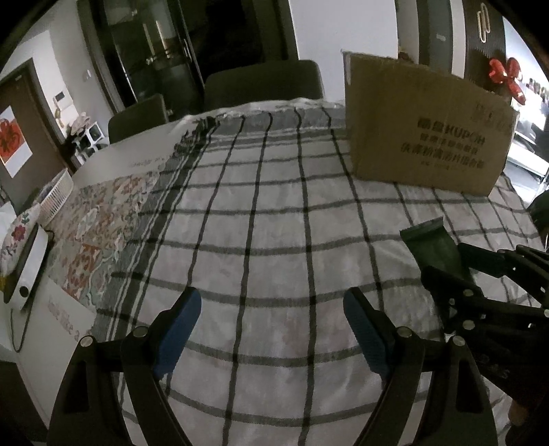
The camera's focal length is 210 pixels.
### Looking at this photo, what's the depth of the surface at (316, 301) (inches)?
6.5 in.

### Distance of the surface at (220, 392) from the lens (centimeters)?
12.8 cm.

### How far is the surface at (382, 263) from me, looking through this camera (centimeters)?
17.4 cm.

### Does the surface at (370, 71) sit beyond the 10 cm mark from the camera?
Yep.

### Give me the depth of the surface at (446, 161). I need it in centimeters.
17.7 cm.

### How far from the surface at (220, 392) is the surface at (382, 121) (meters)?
0.288 m.

